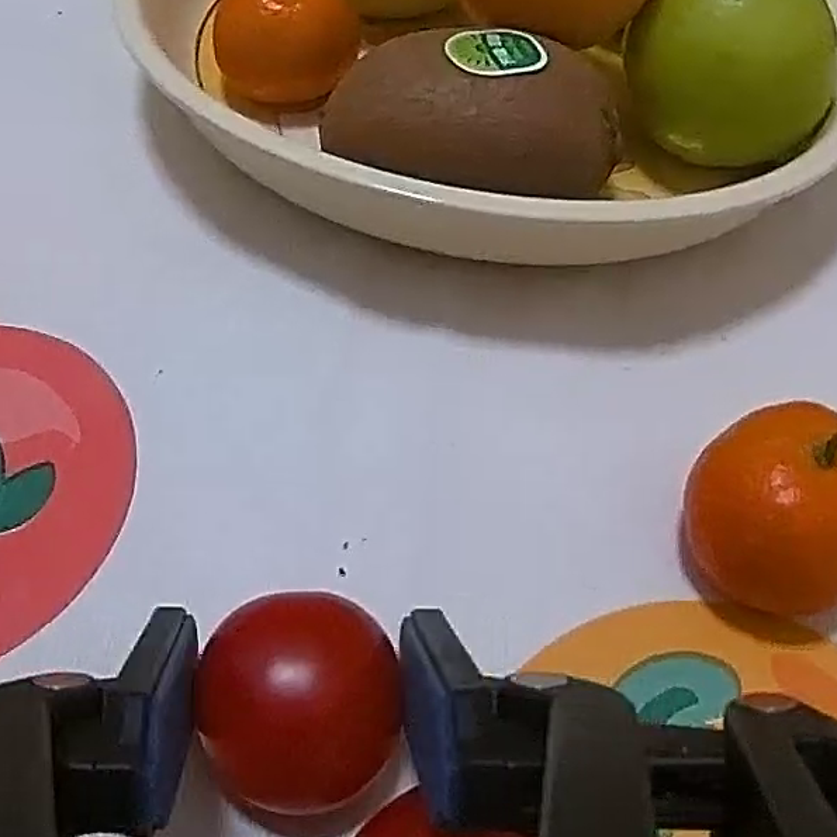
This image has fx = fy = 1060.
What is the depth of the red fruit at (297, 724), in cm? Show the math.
Real span ≈ 3.0 cm
Opposite edges: (297, 592), (297, 815)
Span in pixels = 815 - 592 = 223 px
Depth = focal length × real span / span in pixels = 1060 × 3.0 / 223 = 14.3 cm
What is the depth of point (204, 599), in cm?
18.2
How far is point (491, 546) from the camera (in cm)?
18.8
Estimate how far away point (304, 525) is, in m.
0.192
